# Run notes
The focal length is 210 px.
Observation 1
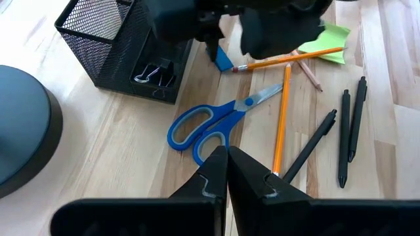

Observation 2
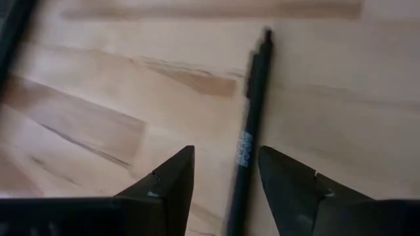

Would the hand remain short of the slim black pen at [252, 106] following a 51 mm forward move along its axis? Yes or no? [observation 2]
no
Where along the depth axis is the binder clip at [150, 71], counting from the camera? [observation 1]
Roughly 267 mm from the viewpoint.
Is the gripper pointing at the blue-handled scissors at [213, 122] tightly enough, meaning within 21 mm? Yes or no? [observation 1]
no
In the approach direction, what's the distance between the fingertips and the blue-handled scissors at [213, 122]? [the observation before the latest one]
150 mm in the pointing direction.
